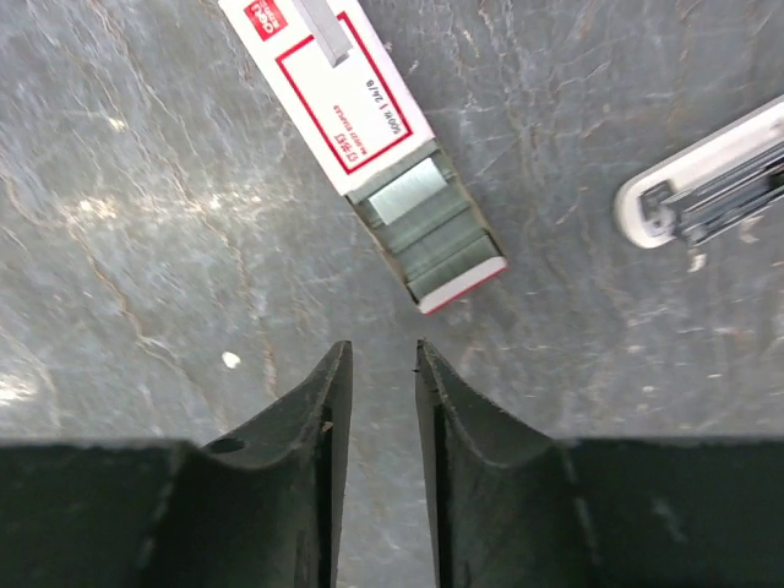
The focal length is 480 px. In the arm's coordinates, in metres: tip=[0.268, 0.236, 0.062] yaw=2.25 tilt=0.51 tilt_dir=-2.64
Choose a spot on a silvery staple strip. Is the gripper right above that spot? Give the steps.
Silvery staple strip: pixel (327, 31)
Going straight down, the gripper lands at: (370, 293)
Error right in the image ≈ -0.013 m
Error up in the image ≈ 0.093 m
Image right, in the arm's axes = (cos(yaw), sin(yaw)) = (cos(2.25), sin(2.25)) = (-0.628, 0.778)
Image up, in the arm's axes = (-sin(yaw), cos(yaw)) = (-0.778, -0.628)
Move = error right × image right + error up × image up = -0.013 × (-0.628, 0.778) + 0.093 × (-0.778, -0.628) = (-0.064, -0.069) m
New position = tip + move = (0.268, 0.236) + (-0.064, -0.069) = (0.204, 0.167) m
Length of the move = √((-0.064)² + (-0.069)²) = 0.094 m
Lined up (within 0.02 m)? 0.094 ≥ 0.02, so no
